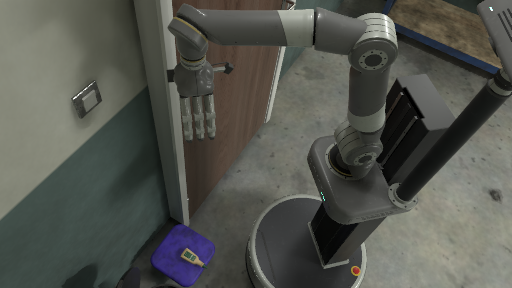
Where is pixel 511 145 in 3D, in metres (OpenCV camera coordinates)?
(1.840, 0.011, 2.826)

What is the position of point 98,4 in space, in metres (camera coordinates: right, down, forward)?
(-0.388, -0.344, 0.967)

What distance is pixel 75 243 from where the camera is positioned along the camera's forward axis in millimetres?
1438

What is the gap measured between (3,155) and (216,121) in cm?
99.5

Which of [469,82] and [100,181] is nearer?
[100,181]

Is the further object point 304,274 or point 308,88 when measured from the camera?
point 308,88

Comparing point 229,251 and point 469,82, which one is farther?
point 469,82

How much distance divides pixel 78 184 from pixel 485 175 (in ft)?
8.310

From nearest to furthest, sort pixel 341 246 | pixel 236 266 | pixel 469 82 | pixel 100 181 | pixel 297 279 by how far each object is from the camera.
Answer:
1. pixel 100 181
2. pixel 341 246
3. pixel 297 279
4. pixel 236 266
5. pixel 469 82

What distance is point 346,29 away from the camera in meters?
0.805

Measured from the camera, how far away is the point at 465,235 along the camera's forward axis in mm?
2377

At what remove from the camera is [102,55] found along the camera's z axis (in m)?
1.071

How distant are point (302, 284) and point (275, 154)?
3.064 feet

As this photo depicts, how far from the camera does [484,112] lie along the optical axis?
83.5cm

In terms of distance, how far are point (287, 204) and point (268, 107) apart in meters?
0.747

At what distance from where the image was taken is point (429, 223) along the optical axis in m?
2.396

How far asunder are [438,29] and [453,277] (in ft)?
6.271

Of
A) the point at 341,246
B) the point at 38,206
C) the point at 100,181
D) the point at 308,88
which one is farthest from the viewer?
the point at 308,88

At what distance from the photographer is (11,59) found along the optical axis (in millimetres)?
826

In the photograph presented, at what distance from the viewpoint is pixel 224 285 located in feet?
6.756

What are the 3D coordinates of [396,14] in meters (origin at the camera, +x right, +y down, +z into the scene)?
(1.131, -1.042, 3.159)

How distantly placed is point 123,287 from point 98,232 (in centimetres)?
24.5

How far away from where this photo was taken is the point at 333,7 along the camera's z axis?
11.031 feet
